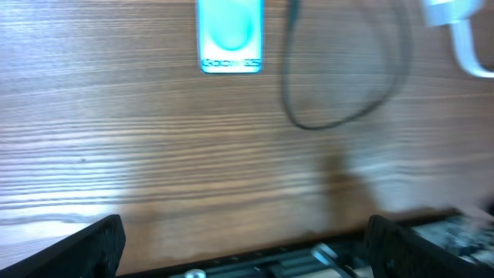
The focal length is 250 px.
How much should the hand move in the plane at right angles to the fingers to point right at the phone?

18 mm left and 71 mm up in the gripper's frame.

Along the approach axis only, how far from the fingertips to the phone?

I'd say 227 mm.

